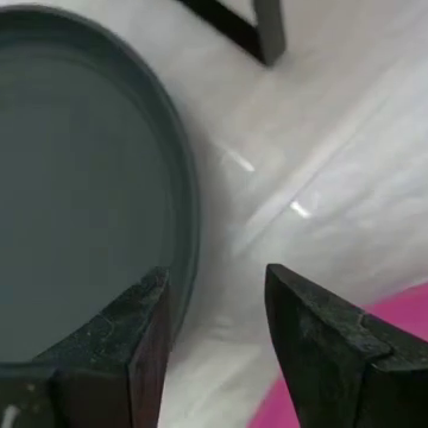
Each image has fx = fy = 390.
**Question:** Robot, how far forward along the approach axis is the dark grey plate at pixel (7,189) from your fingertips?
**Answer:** 9.9 cm

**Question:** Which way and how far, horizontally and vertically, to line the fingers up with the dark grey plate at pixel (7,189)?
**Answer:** left: 10.6 cm, up: 0.0 cm

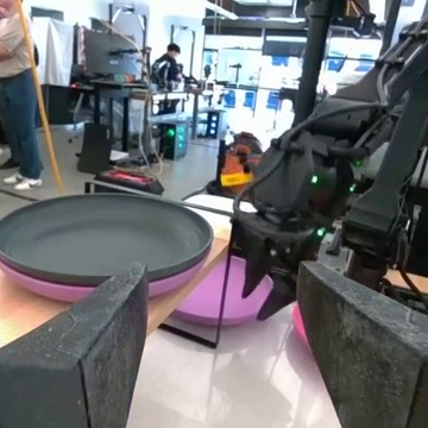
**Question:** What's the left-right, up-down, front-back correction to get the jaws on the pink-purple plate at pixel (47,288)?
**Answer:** left: 11.3 cm, down: 9.0 cm, forward: 15.1 cm

